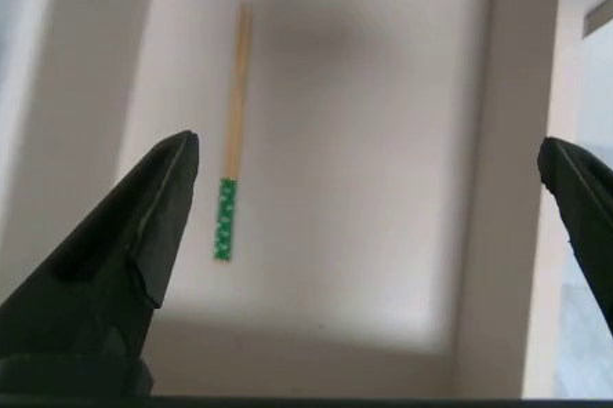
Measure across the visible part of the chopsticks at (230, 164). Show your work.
Actual span: about 23.9 cm
Edges: (222, 261), (245, 4)
Span in pixels = sqrt((245 - 222)^2 + (261 - 4)^2) = 258 px
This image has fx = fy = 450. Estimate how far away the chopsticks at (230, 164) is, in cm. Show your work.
Depth = focal length * actual span / span in pixels = 450 * 23.9 / 258 = 41.7 cm
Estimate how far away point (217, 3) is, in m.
0.422
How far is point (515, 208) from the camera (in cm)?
31.0
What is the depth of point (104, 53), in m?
0.348
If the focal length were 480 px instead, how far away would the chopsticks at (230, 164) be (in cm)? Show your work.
Depth = focal length * actual span / span in pixels = 480 * 23.9 / 258 = 44.5 cm
